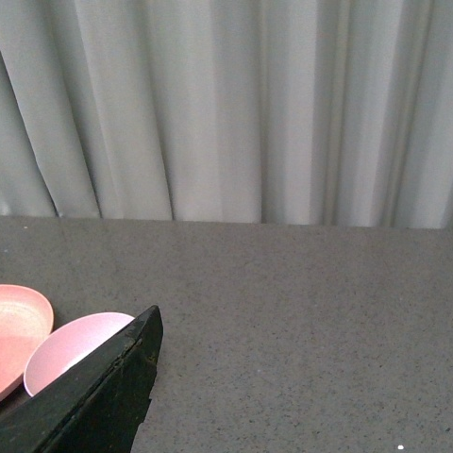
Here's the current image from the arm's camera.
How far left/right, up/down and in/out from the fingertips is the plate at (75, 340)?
Left: 24.2 centimetres, down: 25.4 centimetres and forward: 23.2 centimetres
